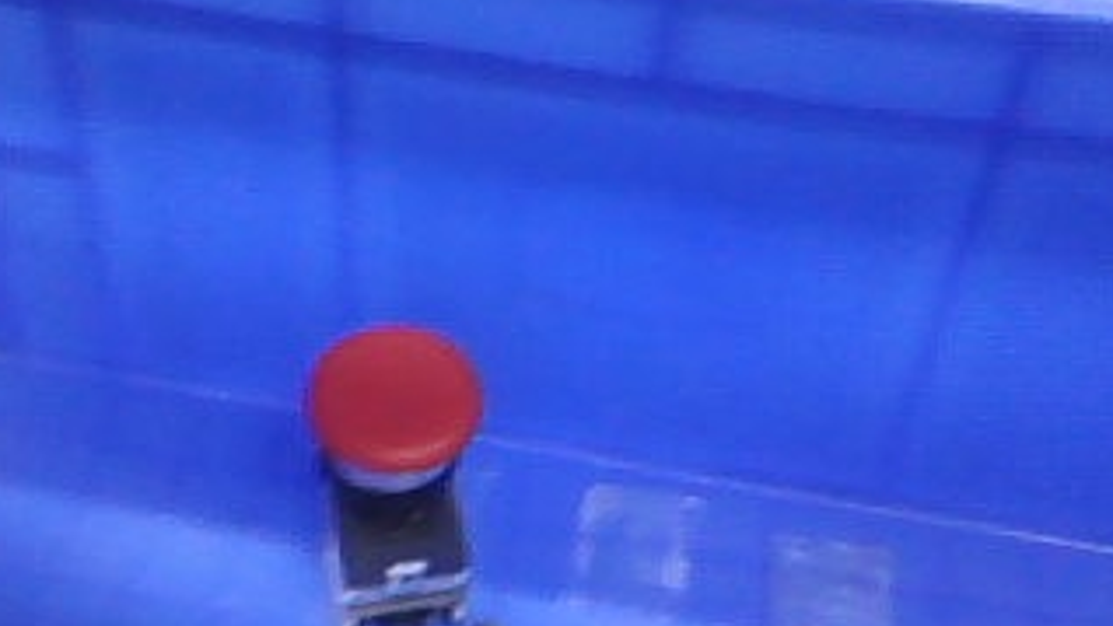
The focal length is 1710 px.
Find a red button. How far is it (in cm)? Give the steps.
Pixel: (397, 403)
Edges: (309, 400), (481, 400)
Apparent size = 481 - 309 = 172 px
Actual size ≈ 3.5 cm
Distance = focal length · actual size / apparent size = 1710 · 3.5 / 172 = 34.8 cm
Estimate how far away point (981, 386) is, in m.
0.382
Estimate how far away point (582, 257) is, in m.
0.378
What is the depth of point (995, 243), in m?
0.352
